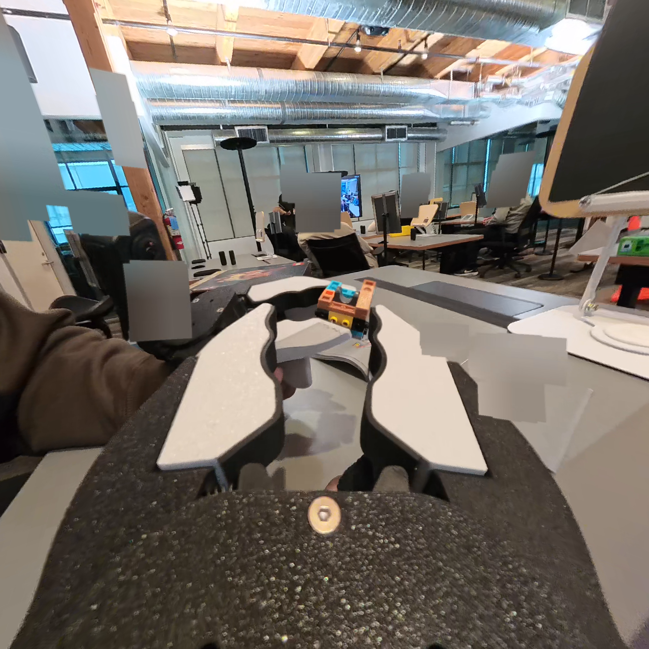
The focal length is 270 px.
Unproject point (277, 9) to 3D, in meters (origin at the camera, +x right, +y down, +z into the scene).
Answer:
(-0.379, -2.513, 2.174)

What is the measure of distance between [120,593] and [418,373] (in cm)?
8.1

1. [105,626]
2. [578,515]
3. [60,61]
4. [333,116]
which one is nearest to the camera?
[105,626]

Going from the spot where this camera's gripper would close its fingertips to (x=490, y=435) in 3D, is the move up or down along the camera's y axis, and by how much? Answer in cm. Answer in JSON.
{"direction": "down", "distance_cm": 3.7}

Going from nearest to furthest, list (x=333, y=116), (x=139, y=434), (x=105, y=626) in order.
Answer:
(x=105, y=626), (x=139, y=434), (x=333, y=116)

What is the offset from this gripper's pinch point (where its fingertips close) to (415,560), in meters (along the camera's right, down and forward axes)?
(0.015, 0.047, -0.100)

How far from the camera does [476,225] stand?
418.9 cm

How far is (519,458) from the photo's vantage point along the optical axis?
65 mm

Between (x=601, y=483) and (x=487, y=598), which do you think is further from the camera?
(x=601, y=483)

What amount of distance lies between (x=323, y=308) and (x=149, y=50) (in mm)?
5799

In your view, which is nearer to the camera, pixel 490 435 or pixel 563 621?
pixel 563 621

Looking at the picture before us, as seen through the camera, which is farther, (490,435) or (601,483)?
(601,483)

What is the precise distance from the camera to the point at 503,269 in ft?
12.945

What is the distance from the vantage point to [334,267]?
2351 mm

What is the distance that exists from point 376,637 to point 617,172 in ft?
1.701

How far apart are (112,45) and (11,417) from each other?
4660 mm

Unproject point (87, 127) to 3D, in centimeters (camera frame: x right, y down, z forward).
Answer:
(-329.5, -274.5, 378.9)

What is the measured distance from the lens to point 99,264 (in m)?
0.170

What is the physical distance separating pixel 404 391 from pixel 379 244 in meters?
2.899

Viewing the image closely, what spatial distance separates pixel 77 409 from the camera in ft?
0.910

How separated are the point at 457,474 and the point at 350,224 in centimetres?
272.9

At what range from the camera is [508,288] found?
0.567 metres

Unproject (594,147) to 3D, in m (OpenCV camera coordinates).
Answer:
(0.354, -0.233, 0.357)

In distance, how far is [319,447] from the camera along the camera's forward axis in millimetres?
234

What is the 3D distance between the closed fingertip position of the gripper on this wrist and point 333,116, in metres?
6.130

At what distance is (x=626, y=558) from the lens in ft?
0.465

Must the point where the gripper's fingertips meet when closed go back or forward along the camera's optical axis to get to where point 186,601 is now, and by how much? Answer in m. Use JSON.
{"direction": "back", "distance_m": 0.105}
